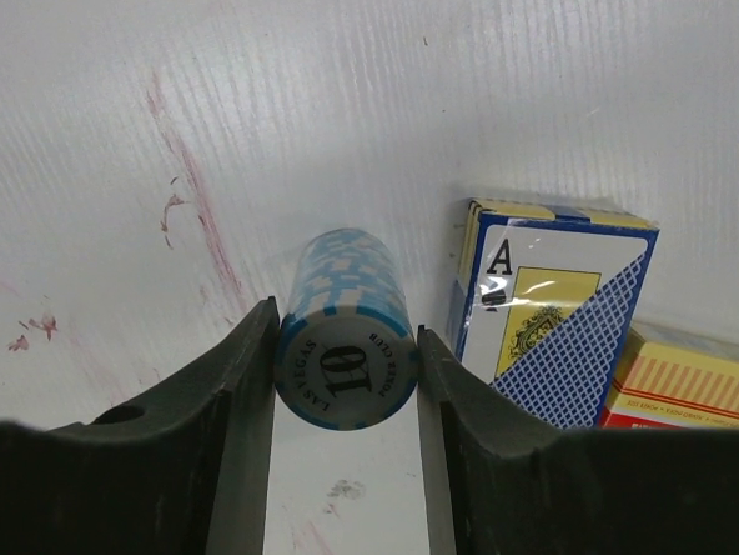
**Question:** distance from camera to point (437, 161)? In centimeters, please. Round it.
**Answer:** Roughly 18 centimetres.

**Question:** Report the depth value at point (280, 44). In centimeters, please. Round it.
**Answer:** 17 centimetres, roughly.

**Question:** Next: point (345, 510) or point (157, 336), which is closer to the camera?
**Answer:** Point (157, 336) is closer.

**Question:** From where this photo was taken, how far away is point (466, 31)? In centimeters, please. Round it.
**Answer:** It's about 16 centimetres away.

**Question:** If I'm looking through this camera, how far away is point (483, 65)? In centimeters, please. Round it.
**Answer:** I'd estimate 17 centimetres.

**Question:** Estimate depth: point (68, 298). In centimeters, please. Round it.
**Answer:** It's about 20 centimetres away.

